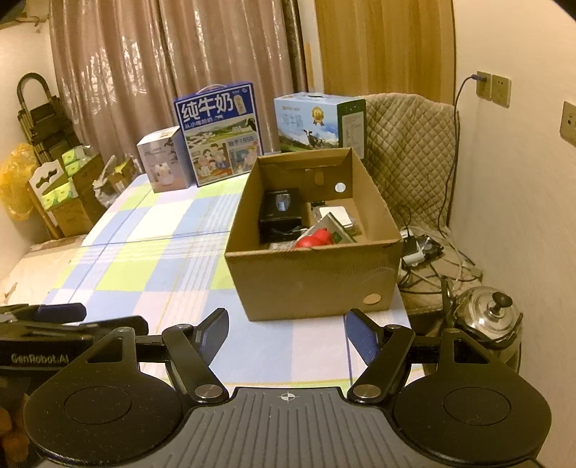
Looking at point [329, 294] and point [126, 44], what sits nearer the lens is point [329, 294].
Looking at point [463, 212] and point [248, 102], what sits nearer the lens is point [248, 102].
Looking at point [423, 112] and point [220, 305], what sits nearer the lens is point [220, 305].
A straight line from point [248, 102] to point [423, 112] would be 583 millimeters long.
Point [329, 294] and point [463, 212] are 828 millimeters apart.
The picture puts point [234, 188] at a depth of 741 millimeters.
